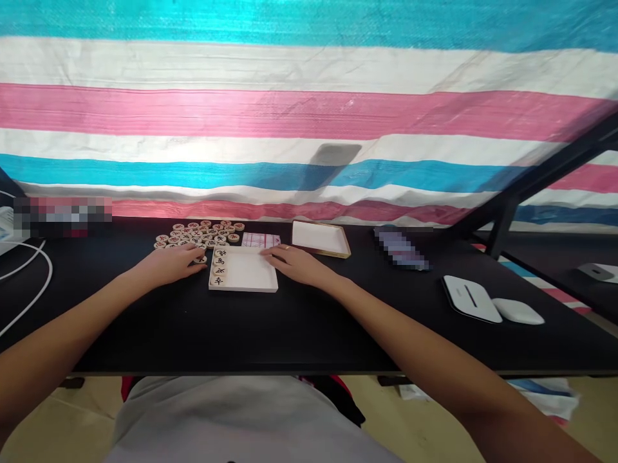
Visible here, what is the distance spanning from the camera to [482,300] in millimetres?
518

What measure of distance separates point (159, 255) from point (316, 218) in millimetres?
409

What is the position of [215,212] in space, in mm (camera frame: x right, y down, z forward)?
(-228, -65, 482)

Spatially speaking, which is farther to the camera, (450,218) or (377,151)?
(450,218)

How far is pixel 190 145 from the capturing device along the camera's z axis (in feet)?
0.95

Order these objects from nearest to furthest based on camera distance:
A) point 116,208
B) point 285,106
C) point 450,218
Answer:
point 285,106, point 116,208, point 450,218

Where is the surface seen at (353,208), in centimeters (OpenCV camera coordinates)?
(10.3, -7.7, 60.2)

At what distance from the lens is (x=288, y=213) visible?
0.54 metres

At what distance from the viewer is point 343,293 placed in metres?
0.34

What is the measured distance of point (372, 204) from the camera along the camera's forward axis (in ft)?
1.97

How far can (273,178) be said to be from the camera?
1.343 feet

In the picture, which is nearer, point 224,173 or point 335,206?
point 224,173

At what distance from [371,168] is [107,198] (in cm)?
58.1

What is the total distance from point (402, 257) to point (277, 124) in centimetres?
44.5

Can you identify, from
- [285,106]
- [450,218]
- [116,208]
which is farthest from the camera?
[450,218]

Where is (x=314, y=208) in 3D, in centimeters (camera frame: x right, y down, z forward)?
(1.0, -7.6, 55.2)

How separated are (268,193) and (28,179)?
1.634 feet

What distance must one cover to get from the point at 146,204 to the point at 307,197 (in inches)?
14.90

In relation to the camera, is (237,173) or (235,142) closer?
(235,142)

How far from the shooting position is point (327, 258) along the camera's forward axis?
493mm

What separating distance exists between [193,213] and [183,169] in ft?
0.58

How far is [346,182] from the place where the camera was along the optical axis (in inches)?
19.58

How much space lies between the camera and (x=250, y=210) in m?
0.48
